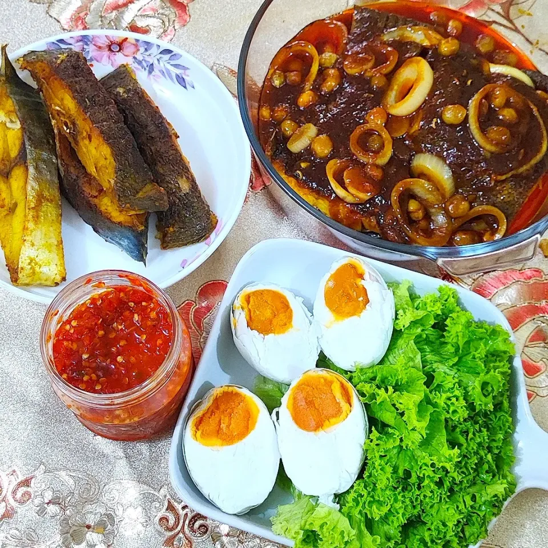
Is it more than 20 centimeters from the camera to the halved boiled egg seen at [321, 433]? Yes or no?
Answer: yes
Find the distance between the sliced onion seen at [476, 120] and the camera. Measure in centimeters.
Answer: Maybe 49.4 centimeters.
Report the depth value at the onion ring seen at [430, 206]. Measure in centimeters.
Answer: About 48.9 centimeters.
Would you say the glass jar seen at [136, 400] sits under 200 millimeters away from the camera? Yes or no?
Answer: no
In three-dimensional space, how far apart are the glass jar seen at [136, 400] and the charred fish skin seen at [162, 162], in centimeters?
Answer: 13.9 centimeters or so.
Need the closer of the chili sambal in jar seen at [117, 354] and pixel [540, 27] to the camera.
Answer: The chili sambal in jar seen at [117, 354] is closer to the camera.
